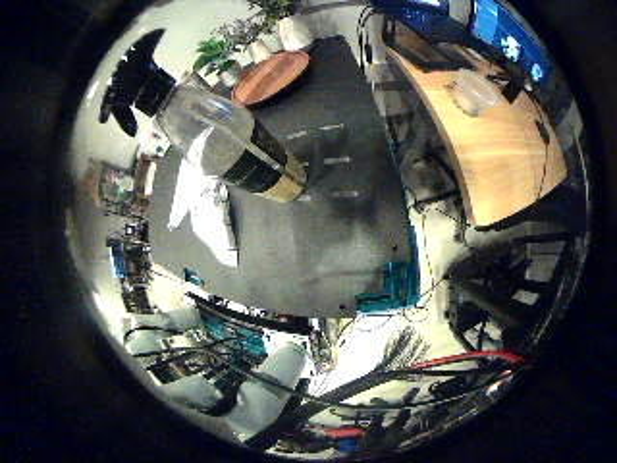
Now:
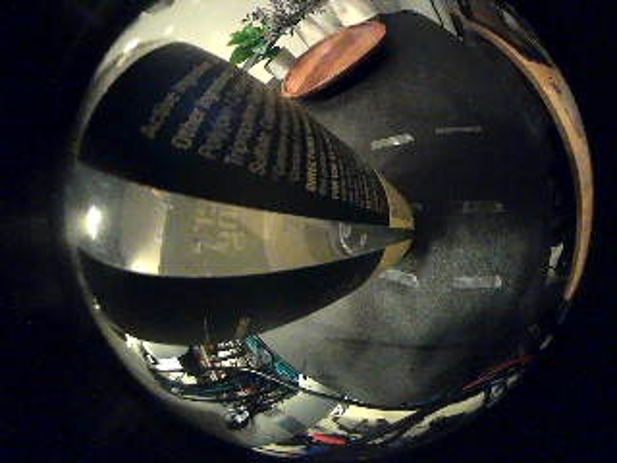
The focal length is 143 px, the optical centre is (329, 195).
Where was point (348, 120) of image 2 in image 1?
[276, 123]
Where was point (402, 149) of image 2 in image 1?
[304, 139]
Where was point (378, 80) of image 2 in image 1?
[298, 97]
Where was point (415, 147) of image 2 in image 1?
[310, 136]
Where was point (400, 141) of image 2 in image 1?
[303, 134]
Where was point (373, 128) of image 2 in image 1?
[290, 127]
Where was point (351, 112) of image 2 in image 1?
[279, 118]
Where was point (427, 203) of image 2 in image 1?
[313, 161]
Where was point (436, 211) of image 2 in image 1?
[318, 164]
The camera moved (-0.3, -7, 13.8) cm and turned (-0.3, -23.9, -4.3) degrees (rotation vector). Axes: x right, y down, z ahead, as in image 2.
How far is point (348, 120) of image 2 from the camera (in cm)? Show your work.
Match in image 1: (276, 123)
Lens distortion: too large to triangulate
Estimated depth ≈ 19.4 cm
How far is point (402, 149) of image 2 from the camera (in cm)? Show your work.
Match in image 1: (304, 139)
Lens distortion: too large to triangulate
Estimated depth ≈ 14.0 cm
